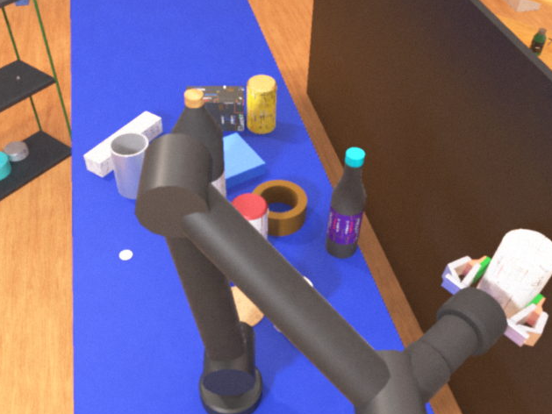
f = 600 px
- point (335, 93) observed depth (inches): 88
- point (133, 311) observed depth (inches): 41
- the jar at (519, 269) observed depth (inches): 28
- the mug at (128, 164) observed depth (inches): 46
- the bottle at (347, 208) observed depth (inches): 41
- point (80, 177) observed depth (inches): 50
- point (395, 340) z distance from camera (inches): 40
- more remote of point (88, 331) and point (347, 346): point (88, 331)
